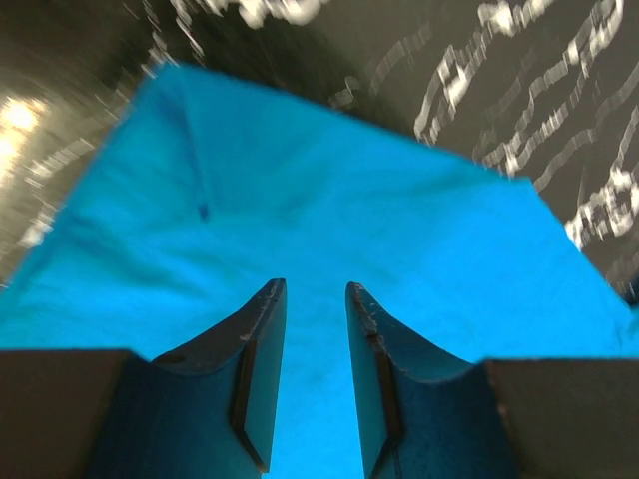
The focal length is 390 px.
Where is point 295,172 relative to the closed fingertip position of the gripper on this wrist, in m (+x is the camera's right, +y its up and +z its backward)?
(-0.010, 0.053, -0.036)

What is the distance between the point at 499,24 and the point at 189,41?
0.15 metres

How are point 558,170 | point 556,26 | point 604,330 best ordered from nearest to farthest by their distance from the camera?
point 556,26 < point 558,170 < point 604,330

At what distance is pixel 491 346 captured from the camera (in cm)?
29.2

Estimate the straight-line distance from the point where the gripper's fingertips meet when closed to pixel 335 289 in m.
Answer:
0.07

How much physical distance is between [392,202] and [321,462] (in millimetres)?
189

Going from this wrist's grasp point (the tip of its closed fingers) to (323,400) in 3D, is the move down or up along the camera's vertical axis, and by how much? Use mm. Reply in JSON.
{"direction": "down", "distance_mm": 81}

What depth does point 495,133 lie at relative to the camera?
22.1 cm

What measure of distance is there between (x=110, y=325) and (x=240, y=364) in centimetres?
13.3

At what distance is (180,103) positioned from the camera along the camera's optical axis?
156 millimetres

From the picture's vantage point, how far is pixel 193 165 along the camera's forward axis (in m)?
0.17

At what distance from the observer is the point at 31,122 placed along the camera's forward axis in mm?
141

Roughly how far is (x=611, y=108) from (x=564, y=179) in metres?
0.05

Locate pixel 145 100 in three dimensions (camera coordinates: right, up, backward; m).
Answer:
(-0.069, 0.056, -0.151)

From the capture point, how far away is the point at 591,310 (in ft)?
1.07

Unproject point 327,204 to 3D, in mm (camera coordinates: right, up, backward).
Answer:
(4, 20, -198)

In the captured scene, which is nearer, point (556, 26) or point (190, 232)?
point (190, 232)

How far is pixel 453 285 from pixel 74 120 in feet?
0.73

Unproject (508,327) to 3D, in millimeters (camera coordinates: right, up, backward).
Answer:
(141, -64, -291)

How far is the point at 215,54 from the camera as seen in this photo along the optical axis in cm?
15.4

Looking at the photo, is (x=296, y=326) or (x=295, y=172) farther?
(x=296, y=326)

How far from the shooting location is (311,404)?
0.24m

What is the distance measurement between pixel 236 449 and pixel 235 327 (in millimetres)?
36

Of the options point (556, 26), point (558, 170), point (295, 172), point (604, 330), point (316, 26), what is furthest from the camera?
point (604, 330)

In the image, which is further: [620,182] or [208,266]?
[620,182]

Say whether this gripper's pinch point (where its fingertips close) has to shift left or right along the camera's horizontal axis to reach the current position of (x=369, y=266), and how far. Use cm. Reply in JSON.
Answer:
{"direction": "right", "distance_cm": 3.0}

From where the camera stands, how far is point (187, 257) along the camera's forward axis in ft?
0.59
